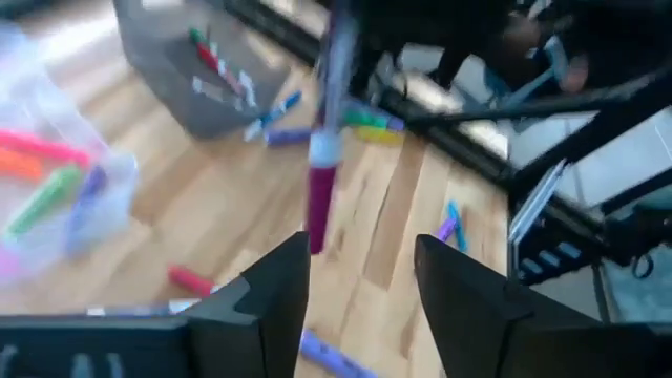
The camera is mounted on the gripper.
If the robot picked up the orange marker located at <19, 166>, which horizontal direction would it need to carry it to reach the purple marker located at <318, 351>?
[1] left
[2] right
-> [2]
If you start at the purple marker located at <318, 351> and move toward the orange marker located at <19, 166> in the picture, do you go down or up?
[1] up
[2] down
-> [1]
Would the fingertips end up short of the orange marker located at <19, 166> if the gripper moved forward exactly 150 mm?
[1] No
[2] Yes
-> [2]
